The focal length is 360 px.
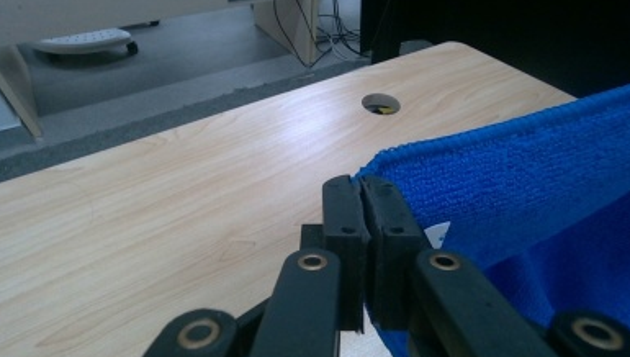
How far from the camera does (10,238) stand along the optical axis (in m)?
0.290

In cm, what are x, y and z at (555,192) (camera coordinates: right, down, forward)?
(10.3, 0.6, 14.9)

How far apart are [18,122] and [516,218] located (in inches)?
59.76

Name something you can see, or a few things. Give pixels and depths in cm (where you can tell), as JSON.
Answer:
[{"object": "tag", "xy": [437, 233]}, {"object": "table", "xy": [153, 202], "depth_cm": 32.3}, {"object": "cloth", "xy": [547, 185], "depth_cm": 14.7}]

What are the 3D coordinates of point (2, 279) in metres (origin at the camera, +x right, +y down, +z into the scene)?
(-0.231, 0.075, 0.264)

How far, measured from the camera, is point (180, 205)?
1.055 feet

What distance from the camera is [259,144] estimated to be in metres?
0.387

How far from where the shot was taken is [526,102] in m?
0.473

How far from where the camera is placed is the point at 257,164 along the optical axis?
36.4 cm

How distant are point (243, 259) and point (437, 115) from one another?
0.300 metres

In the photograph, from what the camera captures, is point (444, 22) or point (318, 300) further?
point (444, 22)

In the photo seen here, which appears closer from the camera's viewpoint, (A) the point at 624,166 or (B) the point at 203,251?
(A) the point at 624,166

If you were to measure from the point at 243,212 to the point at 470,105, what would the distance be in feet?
1.078

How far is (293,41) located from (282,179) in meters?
1.562

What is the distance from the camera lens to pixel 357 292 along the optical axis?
79mm

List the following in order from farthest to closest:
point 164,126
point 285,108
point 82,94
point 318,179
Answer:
point 82,94
point 164,126
point 285,108
point 318,179

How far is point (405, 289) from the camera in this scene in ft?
0.251

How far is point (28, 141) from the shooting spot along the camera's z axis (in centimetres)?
124.2
